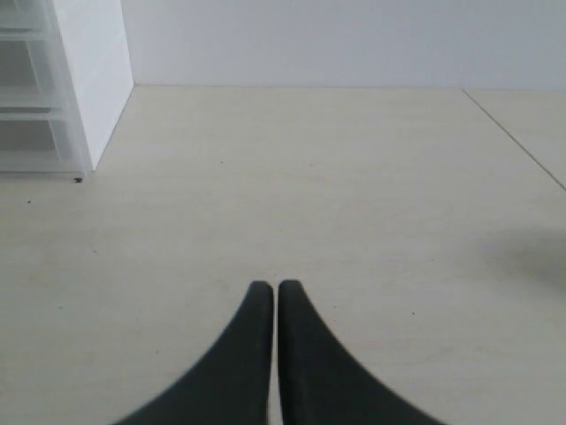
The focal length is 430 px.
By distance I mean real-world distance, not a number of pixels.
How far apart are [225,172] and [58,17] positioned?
0.207 meters

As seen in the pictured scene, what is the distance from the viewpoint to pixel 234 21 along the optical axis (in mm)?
604

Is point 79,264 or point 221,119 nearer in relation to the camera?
point 79,264

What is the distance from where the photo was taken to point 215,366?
0.248 ft

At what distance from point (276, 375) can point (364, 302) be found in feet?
0.816

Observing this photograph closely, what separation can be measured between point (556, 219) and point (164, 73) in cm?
52.9

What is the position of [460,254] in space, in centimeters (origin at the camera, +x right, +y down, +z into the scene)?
(15.9, 5.4, 38.9)

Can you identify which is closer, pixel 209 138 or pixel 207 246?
pixel 207 246

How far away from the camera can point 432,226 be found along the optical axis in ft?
1.371

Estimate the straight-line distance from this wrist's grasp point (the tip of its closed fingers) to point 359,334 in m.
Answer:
0.215

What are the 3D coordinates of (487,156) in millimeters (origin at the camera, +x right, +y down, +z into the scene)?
(248, -45, 529)

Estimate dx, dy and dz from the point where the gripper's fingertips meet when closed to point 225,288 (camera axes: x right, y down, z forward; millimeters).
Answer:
(-44, 43, 225)

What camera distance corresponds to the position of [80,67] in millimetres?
423

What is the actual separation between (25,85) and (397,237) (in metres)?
0.371

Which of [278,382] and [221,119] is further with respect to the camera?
[221,119]

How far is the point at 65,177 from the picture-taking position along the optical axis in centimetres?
45.6

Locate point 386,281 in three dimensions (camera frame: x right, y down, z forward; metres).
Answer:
(0.087, 0.072, 0.359)

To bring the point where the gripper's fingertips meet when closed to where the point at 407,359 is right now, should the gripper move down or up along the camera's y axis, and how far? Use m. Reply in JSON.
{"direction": "down", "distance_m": 0.082}

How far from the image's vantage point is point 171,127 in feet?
1.816

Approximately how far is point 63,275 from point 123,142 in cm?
21.2

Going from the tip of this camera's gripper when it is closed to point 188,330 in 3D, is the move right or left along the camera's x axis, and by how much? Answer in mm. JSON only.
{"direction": "left", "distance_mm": 66}

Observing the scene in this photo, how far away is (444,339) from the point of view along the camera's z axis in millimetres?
317

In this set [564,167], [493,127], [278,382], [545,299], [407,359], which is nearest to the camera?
[278,382]

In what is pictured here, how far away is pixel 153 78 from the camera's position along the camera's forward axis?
2.120 ft

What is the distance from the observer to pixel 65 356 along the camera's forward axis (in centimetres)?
29.2

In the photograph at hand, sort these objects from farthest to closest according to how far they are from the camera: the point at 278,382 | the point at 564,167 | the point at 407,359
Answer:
the point at 564,167 → the point at 407,359 → the point at 278,382

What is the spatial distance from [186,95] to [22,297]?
37.9cm
